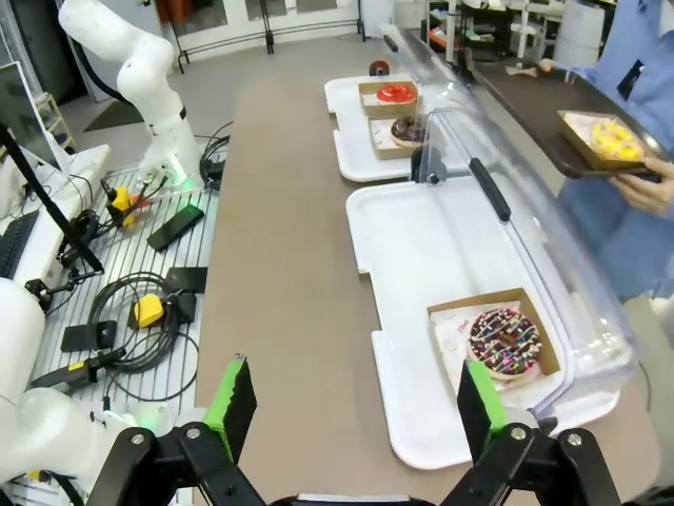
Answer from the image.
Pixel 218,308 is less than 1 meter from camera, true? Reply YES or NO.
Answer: YES
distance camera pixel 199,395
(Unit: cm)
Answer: Estimated at 45.9 centimeters.
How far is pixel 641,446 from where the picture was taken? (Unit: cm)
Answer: Close to 33.8 centimeters.
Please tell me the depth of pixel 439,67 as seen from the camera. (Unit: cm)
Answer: Pixel 439,67 sits about 64.2 centimeters away.
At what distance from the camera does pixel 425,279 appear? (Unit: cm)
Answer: Maybe 53.9 centimeters.
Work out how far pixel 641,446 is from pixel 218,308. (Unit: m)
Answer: I'd say 0.634 meters.
